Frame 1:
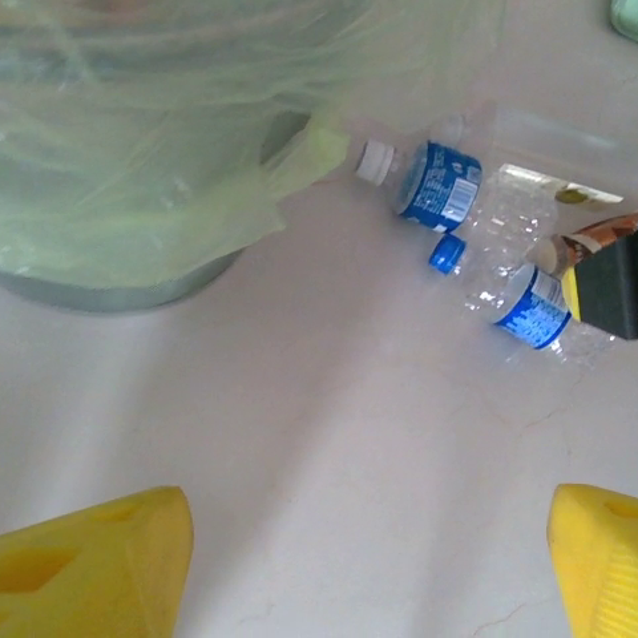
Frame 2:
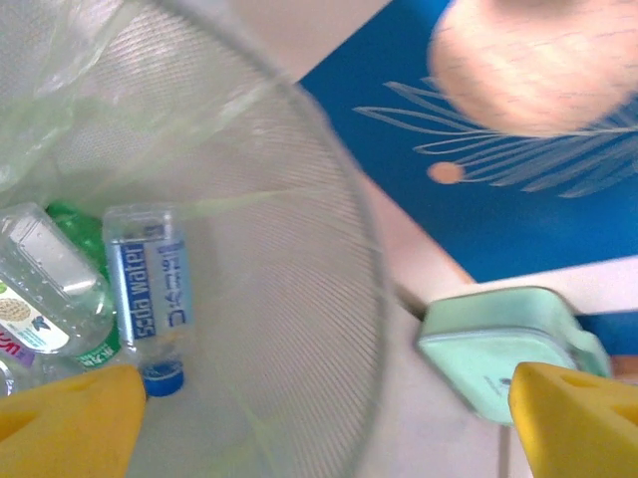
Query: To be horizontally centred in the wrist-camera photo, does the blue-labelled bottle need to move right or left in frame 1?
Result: Left.
